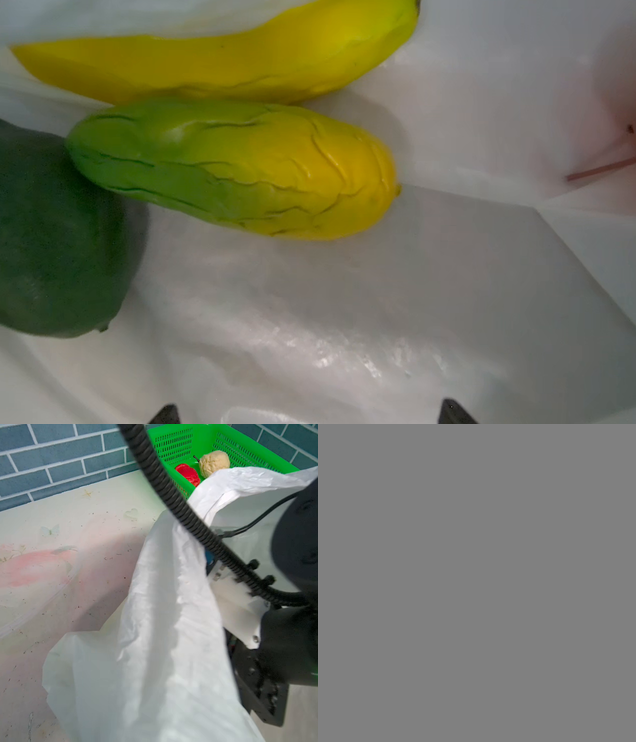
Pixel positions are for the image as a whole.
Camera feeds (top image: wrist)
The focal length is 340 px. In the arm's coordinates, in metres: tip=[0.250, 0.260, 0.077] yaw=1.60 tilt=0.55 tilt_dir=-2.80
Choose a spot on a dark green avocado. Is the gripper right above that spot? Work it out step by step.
Dark green avocado: at (24, 229)
Going straight down, the gripper lands at: (324, 349)
Offset right in the image ≈ -0.100 m
Offset up in the image ≈ 0.051 m
Image right, in the arm's axes = (cos(yaw), sin(yaw)) = (cos(1.60), sin(1.60)) = (-0.029, 1.000)
Image up, in the arm's axes = (-sin(yaw), cos(yaw)) = (-1.000, -0.029)
Move = offset right × image right + offset up × image up = -0.100 × (-0.029, 1.000) + 0.051 × (-1.000, -0.029) = (-0.048, -0.101) m
Goal = tip + move = (0.250, 0.260) + (-0.048, -0.101) = (0.202, 0.159) m
Distance to move = √((-0.048)² + (-0.101)²) = 0.112 m
Lined up (within 0.02 m)? 0.112 ≥ 0.02, so no
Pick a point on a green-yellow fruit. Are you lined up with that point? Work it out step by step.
Green-yellow fruit: at (232, 166)
Going straight down, the gripper lands at: (324, 349)
Offset right in the image ≈ -0.026 m
Offset up in the image ≈ 0.070 m
Image right, in the arm's axes = (cos(yaw), sin(yaw)) = (cos(1.60), sin(1.60)) = (-0.029, 1.000)
Image up, in the arm's axes = (-sin(yaw), cos(yaw)) = (-1.000, -0.029)
Move = offset right × image right + offset up × image up = -0.026 × (-0.029, 1.000) + 0.070 × (-1.000, -0.029) = (-0.069, -0.028) m
Goal = tip + move = (0.250, 0.260) + (-0.069, -0.028) = (0.181, 0.232) m
Distance to move = √((-0.069)² + (-0.028)²) = 0.074 m
Lined up (within 0.02 m)? 0.074 ≥ 0.02, so no
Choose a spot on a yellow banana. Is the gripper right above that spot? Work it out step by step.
Yellow banana: at (232, 64)
Going straight down, the gripper lands at: (324, 349)
Offset right in the image ≈ -0.031 m
Offset up in the image ≈ 0.110 m
Image right, in the arm's axes = (cos(yaw), sin(yaw)) = (cos(1.60), sin(1.60)) = (-0.029, 1.000)
Image up, in the arm's axes = (-sin(yaw), cos(yaw)) = (-1.000, -0.029)
Move = offset right × image right + offset up × image up = -0.031 × (-0.029, 1.000) + 0.110 × (-1.000, -0.029) = (-0.109, -0.034) m
Goal = tip + move = (0.250, 0.260) + (-0.109, -0.034) = (0.141, 0.226) m
Distance to move = √((-0.109)² + (-0.034)²) = 0.114 m
Lined up (within 0.02 m)? 0.114 ≥ 0.02, so no
